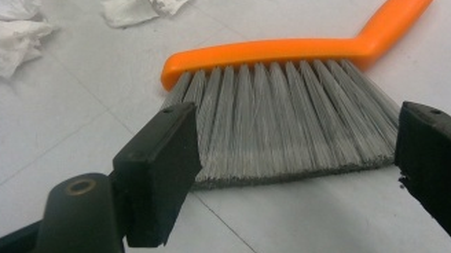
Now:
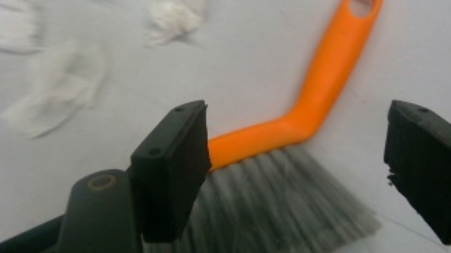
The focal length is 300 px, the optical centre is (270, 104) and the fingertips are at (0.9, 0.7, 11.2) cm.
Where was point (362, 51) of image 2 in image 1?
[416, 22]
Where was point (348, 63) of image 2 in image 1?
[404, 23]
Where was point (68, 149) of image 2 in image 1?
[139, 40]
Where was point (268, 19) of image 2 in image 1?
out of view
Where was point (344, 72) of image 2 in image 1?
[399, 27]
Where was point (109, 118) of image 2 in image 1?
[183, 28]
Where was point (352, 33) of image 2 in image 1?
[409, 4]
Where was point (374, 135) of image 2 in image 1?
[423, 89]
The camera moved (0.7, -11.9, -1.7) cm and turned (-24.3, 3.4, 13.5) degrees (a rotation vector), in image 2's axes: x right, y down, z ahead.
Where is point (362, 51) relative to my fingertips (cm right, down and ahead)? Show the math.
Same point in image 1: (416, 22)
Lens distortion: small
Corrected for the turn = (416, 22) rotated by (24.3, -3.4, -13.5) degrees = (385, -180)
Disparity in y = -180 − 51 = -231 px
Pixels from centre = -180 − 104 = -284 px
Depth = (focal length × move down − pixels from centre × move ahead) ÷ disparity = (300 × (-11.9) − (-284) × (-1.7)) ÷ (-231) = (-3570 − 482.8) ÷ (-231) = -4052.8 ÷ (-231) = 17.5 cm
Right of the camera = (x − centre x) × depth ÷ focal length = (362 − 270) × 17.5 ÷ 300 = 5.4 cm
Down from the camera = (y − centre y) × depth ÷ focal length = (51 − 104) × 17.5 ÷ 300 = -3.1 cm
From the fingertips = (right, down, depth) − fingertips = (5.4, -3.1, 17.5) − (0.9, 0.7, 11.2) = (4.5, -3.8, 6.3) cm
Between the fingers? no
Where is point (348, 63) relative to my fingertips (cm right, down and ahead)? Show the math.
Same point in image 1: (404, 23)
Lens distortion: small
Corrected for the turn = (404, 23) rotated by (24.3, -3.4, -13.5) degrees = (371, -175)
Disparity in y = -175 − 63 = -238 px
Pixels from centre = -175 − 104 = -279 px
Depth = (focal length × move down − pixels from centre × move ahead) ÷ disparity = (300 × (-11.9) − (-279) × (-1.7)) ÷ (-238) = (-3570 − 474.3) ÷ (-238) = -4044.3 ÷ (-238) = 17.0 cm
Right of the camera = (x − centre x) × depth ÷ focal length = (348 − 270) × 17.0 ÷ 300 = 4.4 cm
Down from the camera = (y − centre y) × depth ÷ focal length = (63 − 104) × 17.0 ÷ 300 = -2.3 cm
From the fingertips = (right, down, depth) − fingertips = (4.4, -2.3, 17.0) − (0.9, 0.7, 11.2) = (3.5, -3.0, 5.8) cm
Between the fingers? no
